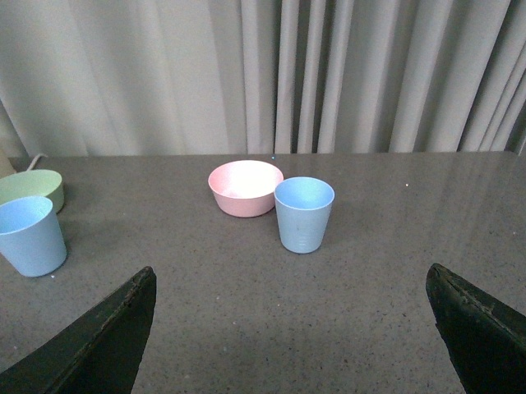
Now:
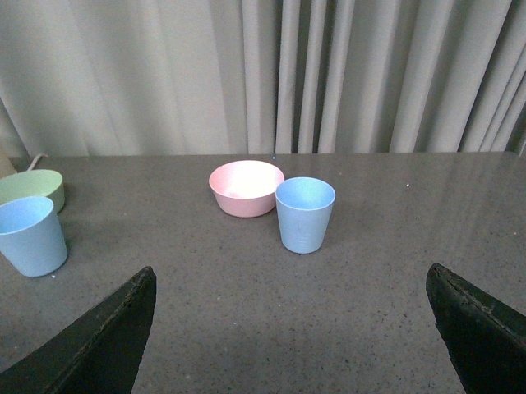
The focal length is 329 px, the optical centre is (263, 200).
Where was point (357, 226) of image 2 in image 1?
[356, 226]
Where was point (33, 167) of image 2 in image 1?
[32, 168]
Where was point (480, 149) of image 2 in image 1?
[479, 149]
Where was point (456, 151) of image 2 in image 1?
[455, 151]
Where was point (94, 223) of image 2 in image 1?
[93, 223]
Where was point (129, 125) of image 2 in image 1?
[128, 126]
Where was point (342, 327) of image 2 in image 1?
[341, 327]
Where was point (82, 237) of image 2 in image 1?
[81, 237]
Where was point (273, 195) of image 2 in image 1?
[272, 195]
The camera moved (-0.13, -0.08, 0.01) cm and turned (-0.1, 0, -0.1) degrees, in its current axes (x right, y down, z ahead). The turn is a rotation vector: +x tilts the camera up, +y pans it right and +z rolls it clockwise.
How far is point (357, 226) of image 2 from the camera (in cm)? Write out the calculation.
In image 1: (356, 226)
Lens distortion: small
With the camera's turn undone = (356, 226) rotated by (0.1, 0, 0.1) degrees = (356, 226)
Parallax in x = 356 - 357 = -1 px, too small to triangulate
Depth by eye ≈ 48.9 cm
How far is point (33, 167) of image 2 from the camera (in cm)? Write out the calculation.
In image 1: (32, 168)
Lens distortion: small
With the camera's turn undone = (32, 168) rotated by (0.1, 0, 0.1) degrees = (32, 167)
Parallax in x = 32 - 33 = -1 px, too small to triangulate
Depth by eye ≈ 68.0 cm
